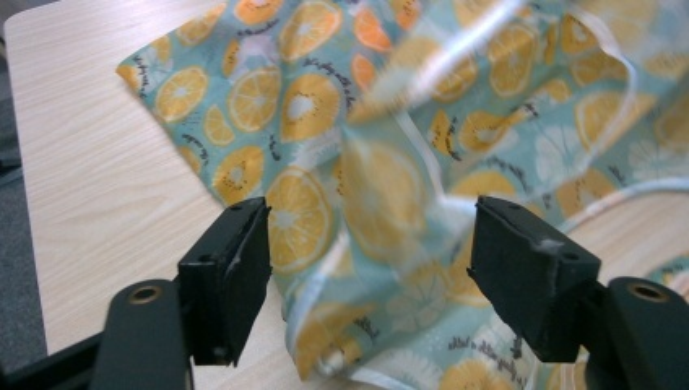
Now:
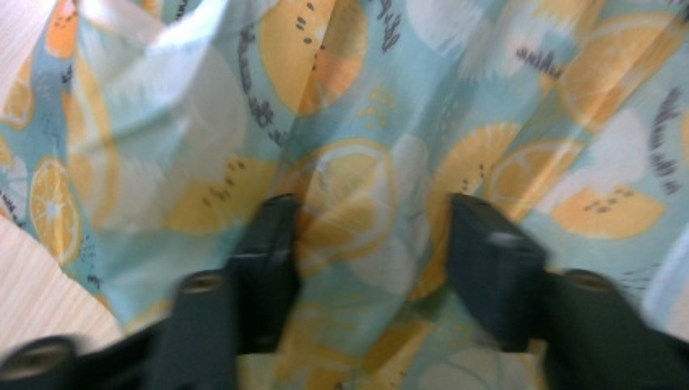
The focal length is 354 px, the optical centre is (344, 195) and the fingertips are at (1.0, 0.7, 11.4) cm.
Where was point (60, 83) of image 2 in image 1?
[235, 34]
